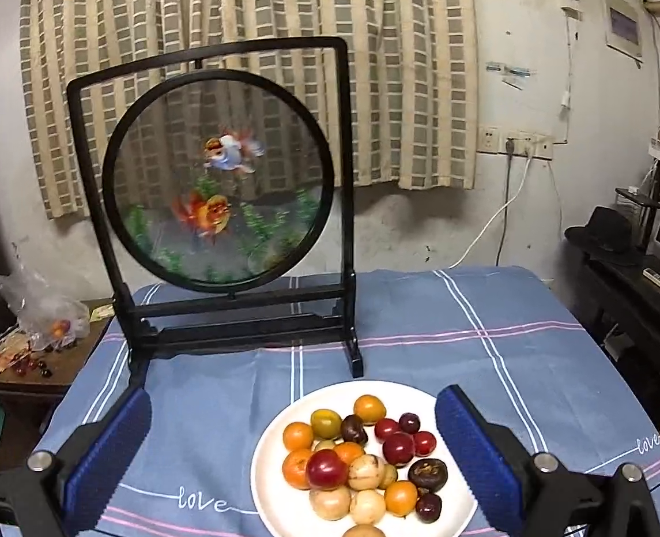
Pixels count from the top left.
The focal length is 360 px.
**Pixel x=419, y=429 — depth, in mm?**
Pixel x=419, y=429 sits about 400 mm away.

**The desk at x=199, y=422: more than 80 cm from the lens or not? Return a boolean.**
false

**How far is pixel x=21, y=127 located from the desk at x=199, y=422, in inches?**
I get 50.8 in.

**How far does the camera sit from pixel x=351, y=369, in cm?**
About 51.1 cm from the camera.

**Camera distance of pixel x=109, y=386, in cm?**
It's roughly 44.9 cm from the lens.

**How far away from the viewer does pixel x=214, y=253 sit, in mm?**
Depth: 461 mm.

